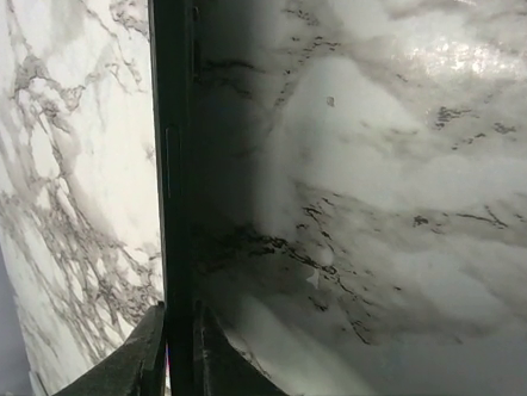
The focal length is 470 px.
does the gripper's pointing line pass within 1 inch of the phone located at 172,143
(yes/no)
No.
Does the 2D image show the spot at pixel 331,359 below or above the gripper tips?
Below.
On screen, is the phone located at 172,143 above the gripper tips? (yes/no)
Yes.
